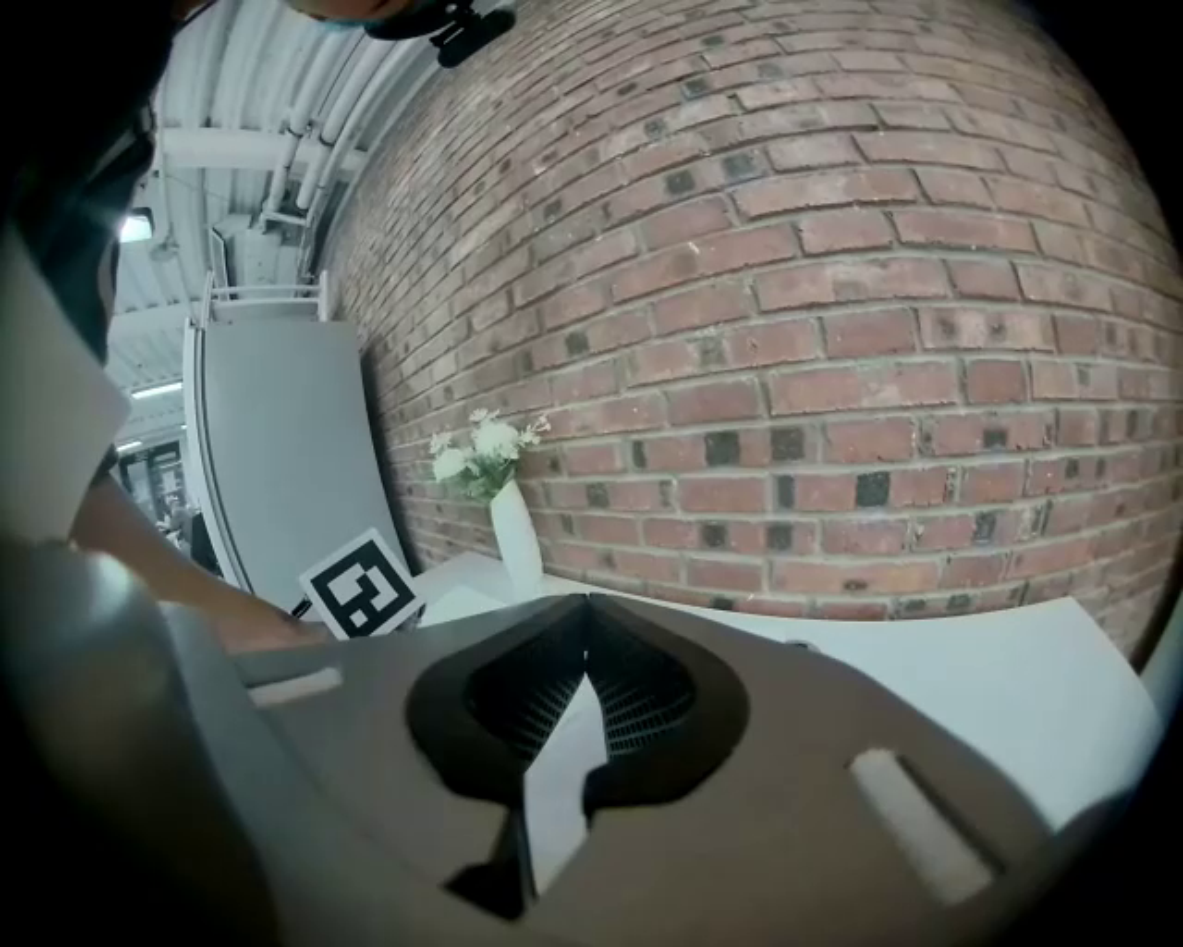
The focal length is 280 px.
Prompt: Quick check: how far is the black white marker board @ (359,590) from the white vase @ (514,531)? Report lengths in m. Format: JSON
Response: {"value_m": 0.349}

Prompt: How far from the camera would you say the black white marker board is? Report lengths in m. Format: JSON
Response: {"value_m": 0.141}

